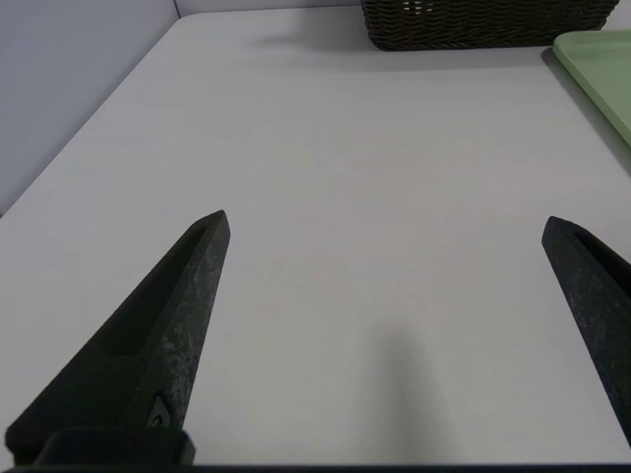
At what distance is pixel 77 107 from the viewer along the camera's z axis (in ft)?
1.233

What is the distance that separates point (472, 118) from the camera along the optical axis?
0.319m

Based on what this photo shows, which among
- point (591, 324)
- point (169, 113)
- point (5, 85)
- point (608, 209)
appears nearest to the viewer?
point (591, 324)

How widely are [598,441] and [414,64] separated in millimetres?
348

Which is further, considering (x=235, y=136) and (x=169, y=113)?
(x=169, y=113)

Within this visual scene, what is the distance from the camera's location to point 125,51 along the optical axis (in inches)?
17.84

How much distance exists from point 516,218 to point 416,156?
0.085 meters

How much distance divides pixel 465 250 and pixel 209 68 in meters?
0.334

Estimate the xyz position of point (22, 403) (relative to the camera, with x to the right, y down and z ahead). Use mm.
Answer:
(-126, 72, 193)

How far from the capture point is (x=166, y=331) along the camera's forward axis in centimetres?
8.1

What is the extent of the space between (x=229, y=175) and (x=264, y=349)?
14.3 cm

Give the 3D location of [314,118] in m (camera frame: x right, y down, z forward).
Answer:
(0.000, -0.095, 0.343)

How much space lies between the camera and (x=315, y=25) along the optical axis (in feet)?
1.651

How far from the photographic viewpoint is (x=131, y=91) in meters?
0.413

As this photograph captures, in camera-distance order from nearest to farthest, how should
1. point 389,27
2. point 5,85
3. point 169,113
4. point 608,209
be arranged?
point 608,209 < point 5,85 < point 169,113 < point 389,27

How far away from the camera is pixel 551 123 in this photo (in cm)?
30.5

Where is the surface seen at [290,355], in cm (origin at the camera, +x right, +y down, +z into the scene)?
(-1.1, 5.4, 19.3)

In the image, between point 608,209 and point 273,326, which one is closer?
point 273,326

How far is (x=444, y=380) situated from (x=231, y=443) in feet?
0.296

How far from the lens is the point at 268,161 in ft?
1.004

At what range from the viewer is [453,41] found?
416mm

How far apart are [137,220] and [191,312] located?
0.200 m

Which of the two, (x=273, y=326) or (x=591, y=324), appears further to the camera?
(x=273, y=326)
